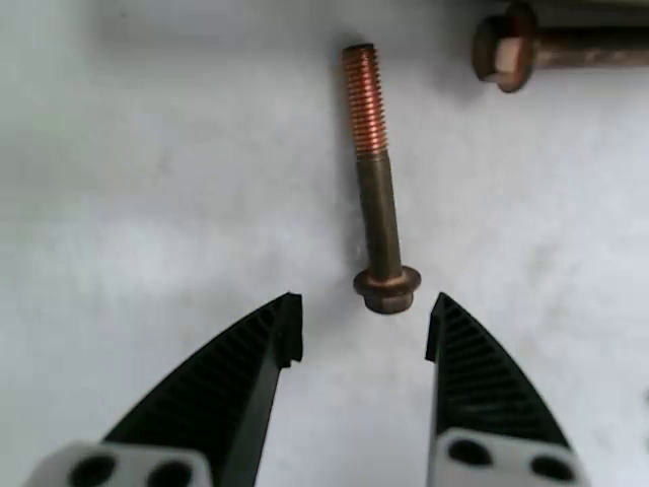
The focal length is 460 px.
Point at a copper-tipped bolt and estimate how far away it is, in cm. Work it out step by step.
Pixel: (377, 183)
Edges: (375, 50), (388, 314)
Size in pixels = sqrt((388 - 375)^2 + (314 - 50)^2) = 264 px
Real size ≈ 7.9 cm
Depth = focal length * real size / size in pixels = 460 * 7.9 / 264 = 13.8 cm
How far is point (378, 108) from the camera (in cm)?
13.0
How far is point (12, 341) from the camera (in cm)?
16.5
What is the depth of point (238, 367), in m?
0.103
